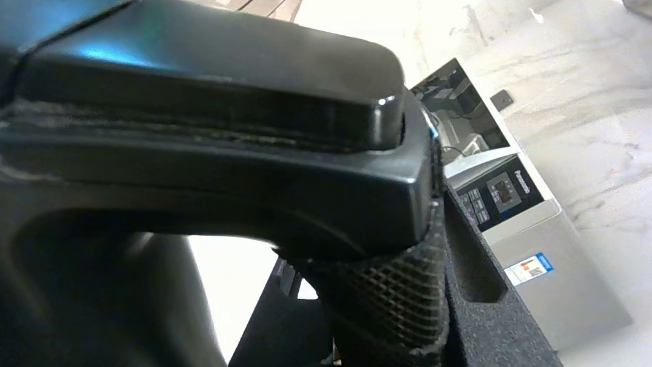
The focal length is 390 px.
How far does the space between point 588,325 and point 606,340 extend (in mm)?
54

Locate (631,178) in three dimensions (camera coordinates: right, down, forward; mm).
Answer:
(615, -10, 749)

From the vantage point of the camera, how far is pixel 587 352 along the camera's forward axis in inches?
24.83

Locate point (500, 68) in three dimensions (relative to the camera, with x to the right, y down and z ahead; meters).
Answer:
(0.586, -0.384, 1.287)

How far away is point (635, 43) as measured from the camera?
928 millimetres

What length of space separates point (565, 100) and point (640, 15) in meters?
0.29

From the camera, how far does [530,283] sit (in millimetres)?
534

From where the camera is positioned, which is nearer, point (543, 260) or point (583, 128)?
point (543, 260)

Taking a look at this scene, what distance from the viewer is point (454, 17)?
145.1 centimetres

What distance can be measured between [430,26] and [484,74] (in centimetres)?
31.1

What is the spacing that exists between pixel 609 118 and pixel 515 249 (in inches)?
23.82

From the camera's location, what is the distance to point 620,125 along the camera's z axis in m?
0.83

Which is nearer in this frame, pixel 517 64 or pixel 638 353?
pixel 638 353

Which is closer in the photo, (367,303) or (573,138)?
(367,303)

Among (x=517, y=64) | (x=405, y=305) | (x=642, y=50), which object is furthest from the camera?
(x=517, y=64)

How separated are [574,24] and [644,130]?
0.51m

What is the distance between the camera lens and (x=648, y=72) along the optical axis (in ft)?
2.85

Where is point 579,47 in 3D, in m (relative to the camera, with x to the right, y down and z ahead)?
(0.724, -0.389, 1.078)

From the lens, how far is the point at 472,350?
0.198 feet

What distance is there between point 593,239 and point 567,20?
0.80 metres

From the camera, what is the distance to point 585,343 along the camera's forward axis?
64.1 cm

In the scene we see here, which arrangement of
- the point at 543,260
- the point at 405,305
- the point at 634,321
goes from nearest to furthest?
the point at 405,305
the point at 543,260
the point at 634,321

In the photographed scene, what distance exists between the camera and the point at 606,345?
0.62 metres
